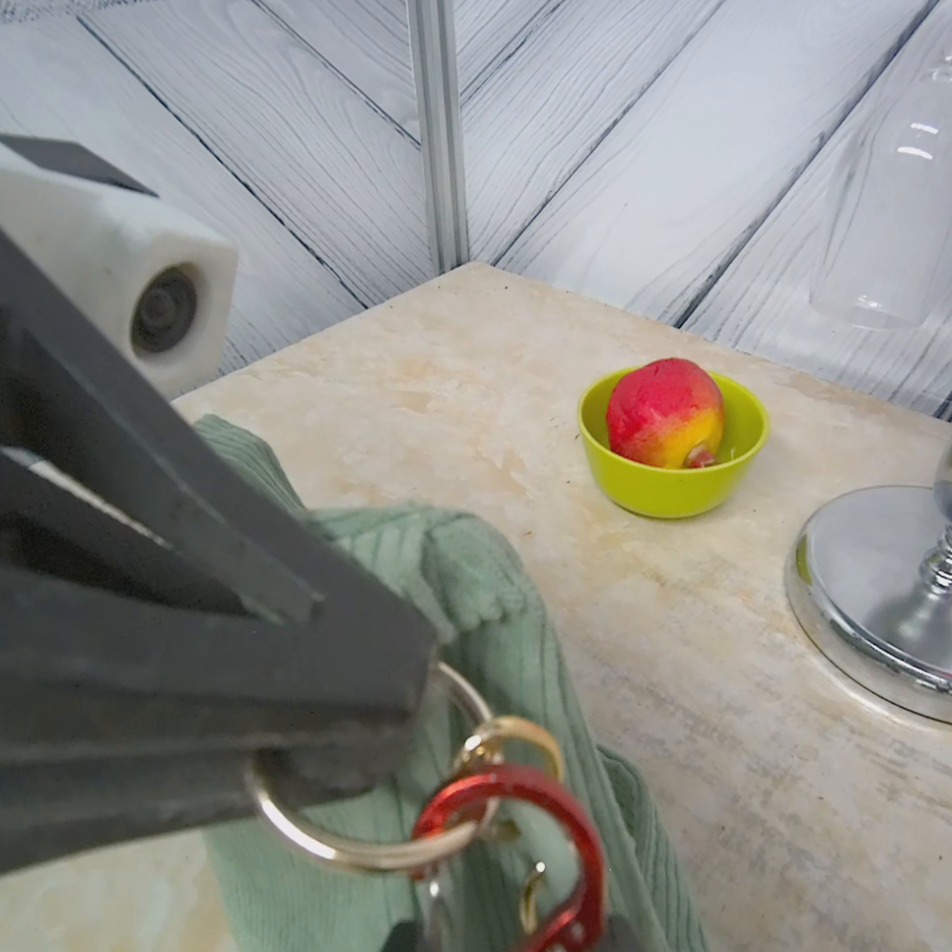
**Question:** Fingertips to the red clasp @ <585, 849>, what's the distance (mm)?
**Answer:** 21 millimetres

